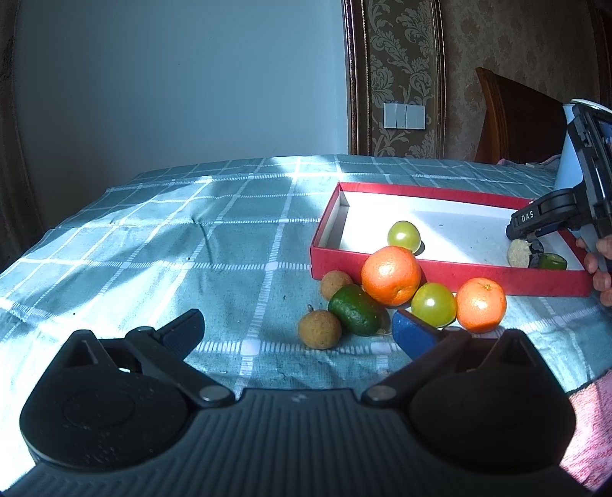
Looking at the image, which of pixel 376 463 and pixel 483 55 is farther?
pixel 483 55

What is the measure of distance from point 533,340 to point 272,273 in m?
0.243

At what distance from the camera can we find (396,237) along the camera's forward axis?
263 mm

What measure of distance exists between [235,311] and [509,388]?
20.2cm

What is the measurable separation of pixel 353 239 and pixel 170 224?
252 millimetres

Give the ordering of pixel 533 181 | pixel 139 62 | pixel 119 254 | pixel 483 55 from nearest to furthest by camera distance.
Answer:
pixel 119 254 < pixel 533 181 < pixel 139 62 < pixel 483 55

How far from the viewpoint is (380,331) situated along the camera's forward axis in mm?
195

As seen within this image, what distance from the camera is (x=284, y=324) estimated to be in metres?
0.209

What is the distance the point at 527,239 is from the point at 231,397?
1.069ft

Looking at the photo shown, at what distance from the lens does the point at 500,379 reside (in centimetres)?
5.4

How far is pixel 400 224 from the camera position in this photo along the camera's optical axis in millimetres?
269

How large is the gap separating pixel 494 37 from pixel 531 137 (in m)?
0.507

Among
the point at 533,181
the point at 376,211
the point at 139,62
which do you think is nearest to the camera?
the point at 376,211

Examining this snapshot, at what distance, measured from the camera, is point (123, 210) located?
1.501ft

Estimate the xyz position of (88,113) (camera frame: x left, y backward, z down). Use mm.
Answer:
(717, -702, -439)

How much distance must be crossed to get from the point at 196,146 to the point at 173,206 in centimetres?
49.9

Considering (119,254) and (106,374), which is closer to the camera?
(106,374)

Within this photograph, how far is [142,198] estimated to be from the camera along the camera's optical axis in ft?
1.667

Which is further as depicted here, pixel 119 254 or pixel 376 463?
pixel 119 254

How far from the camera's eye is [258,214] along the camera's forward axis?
0.394 m

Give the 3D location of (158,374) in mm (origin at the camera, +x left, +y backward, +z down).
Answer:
(40, -68, 38)

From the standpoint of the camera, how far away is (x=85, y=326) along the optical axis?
0.653 ft

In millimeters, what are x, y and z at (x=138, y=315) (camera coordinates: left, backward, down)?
(141, -216, 65)
